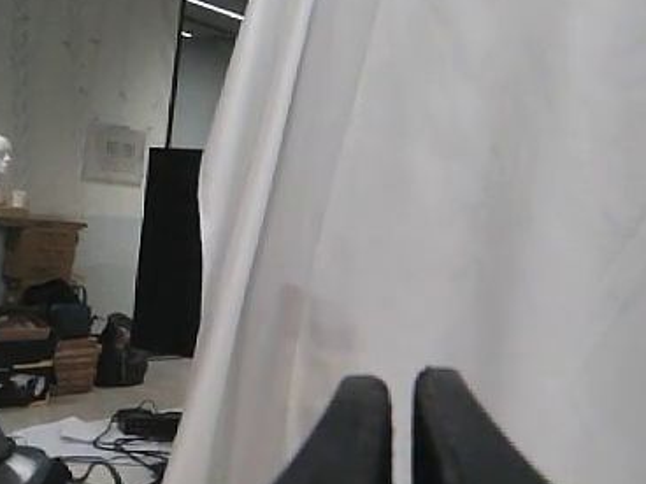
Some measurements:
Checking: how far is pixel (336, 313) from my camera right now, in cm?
98.8 cm
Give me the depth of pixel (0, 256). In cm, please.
477.1 cm
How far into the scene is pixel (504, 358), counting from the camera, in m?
0.869 m
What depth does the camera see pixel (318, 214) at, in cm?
101.0 cm
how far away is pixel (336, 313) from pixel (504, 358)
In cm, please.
21.0 cm
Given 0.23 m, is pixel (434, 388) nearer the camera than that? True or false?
true
